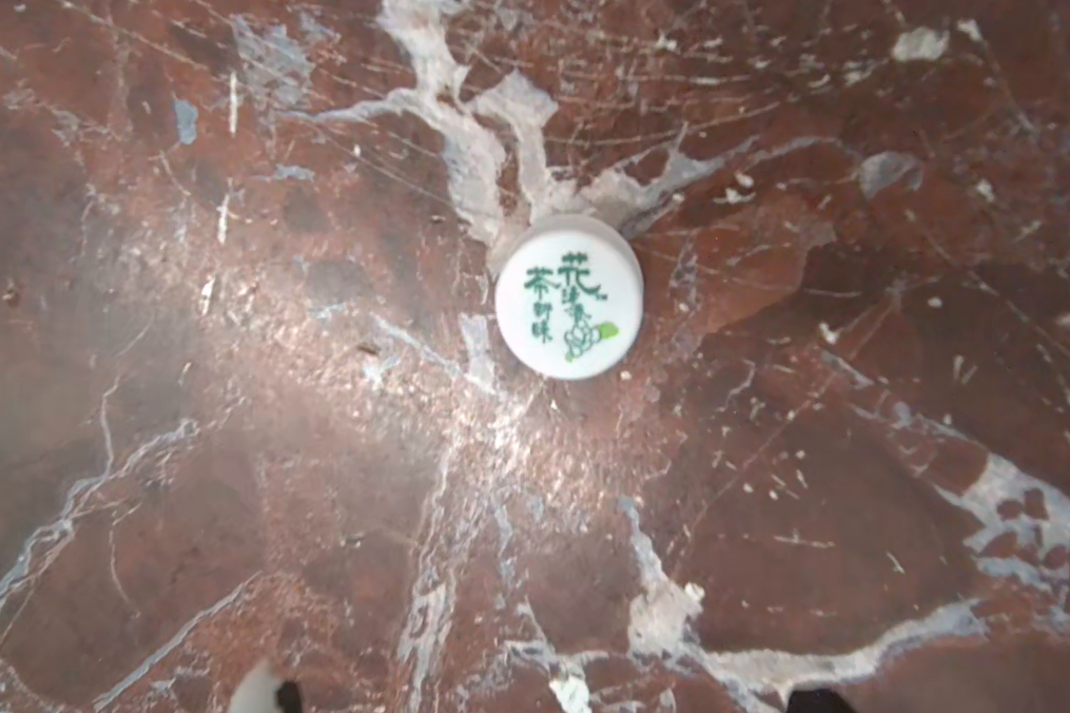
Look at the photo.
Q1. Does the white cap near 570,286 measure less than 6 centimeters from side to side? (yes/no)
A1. yes

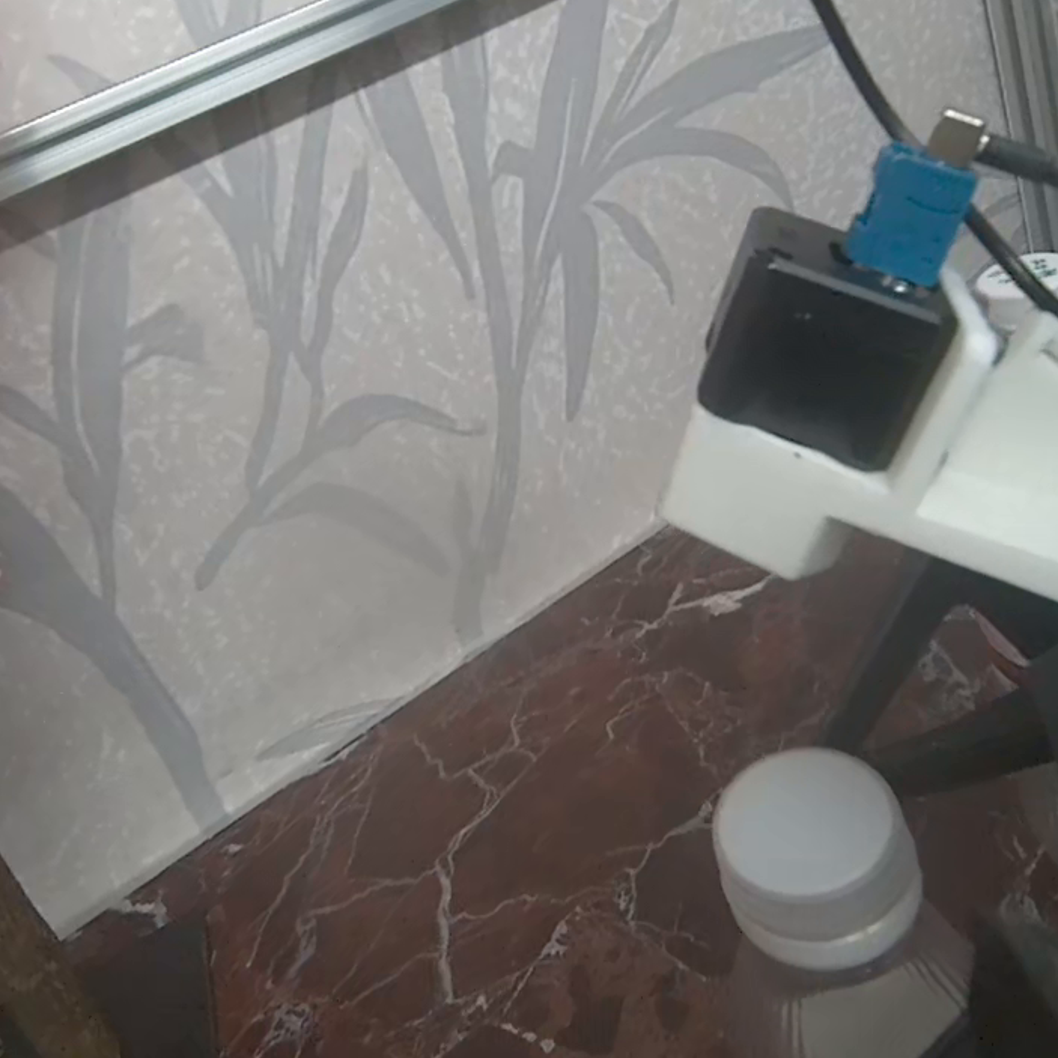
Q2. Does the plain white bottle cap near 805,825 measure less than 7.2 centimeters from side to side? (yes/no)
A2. yes

